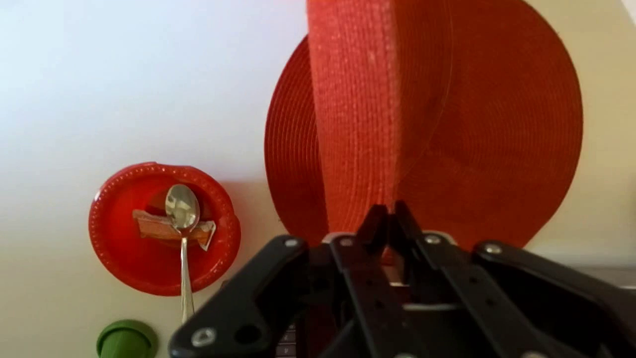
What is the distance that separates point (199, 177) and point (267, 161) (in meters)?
0.077

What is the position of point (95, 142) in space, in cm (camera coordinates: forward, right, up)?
(39.0, -24.0, 4.1)

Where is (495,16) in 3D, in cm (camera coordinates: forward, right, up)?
(39.0, 18.7, 17.6)

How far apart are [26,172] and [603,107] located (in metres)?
0.645

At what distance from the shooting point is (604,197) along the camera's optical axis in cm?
44.7

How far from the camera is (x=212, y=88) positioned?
0.384m

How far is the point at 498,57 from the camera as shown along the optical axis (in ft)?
1.305

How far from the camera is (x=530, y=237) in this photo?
45.1 centimetres

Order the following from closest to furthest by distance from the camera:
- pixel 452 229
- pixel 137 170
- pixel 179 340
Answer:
pixel 179 340 < pixel 137 170 < pixel 452 229

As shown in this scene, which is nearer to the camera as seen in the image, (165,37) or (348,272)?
(348,272)

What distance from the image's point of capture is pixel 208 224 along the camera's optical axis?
0.401 metres

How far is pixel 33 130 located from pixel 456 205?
47.0 cm

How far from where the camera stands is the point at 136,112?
385mm

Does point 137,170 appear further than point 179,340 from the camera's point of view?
Yes

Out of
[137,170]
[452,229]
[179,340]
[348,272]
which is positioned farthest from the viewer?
[452,229]

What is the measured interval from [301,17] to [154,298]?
0.360 m

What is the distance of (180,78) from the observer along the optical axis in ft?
1.247

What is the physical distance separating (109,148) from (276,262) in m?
0.356

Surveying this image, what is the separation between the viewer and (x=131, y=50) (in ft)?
1.219

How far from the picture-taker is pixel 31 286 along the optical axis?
422mm

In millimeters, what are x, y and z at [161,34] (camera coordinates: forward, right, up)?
(370, -160, 148)

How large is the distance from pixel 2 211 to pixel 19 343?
16.7 centimetres
